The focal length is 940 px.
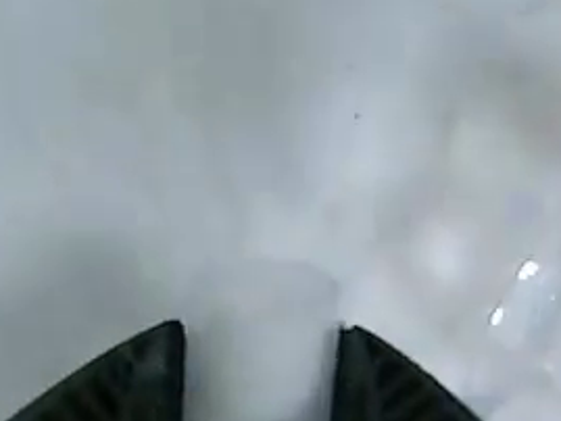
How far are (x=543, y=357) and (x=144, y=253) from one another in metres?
0.074

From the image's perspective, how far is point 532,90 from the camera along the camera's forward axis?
16.6 centimetres

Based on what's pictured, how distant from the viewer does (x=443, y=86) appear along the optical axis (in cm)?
16.6

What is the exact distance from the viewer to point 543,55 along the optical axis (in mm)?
166

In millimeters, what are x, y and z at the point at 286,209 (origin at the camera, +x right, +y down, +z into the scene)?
(1, 0, 167)

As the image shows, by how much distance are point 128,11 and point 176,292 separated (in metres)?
0.051

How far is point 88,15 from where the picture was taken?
0.553 ft

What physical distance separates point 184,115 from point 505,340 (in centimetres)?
7.0

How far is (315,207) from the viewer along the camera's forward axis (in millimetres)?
167

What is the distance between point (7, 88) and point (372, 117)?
6.6 centimetres

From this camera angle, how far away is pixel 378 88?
0.166m

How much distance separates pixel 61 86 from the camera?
169 mm

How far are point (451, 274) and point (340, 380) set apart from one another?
0.041 m

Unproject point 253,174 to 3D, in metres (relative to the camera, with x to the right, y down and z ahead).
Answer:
(-0.005, -0.006, 0.167)

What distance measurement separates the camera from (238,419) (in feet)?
0.472

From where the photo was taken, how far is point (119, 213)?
0.554ft

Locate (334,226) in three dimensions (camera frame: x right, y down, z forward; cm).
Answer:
(1.0, 0.3, 16.8)

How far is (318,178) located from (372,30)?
0.089ft
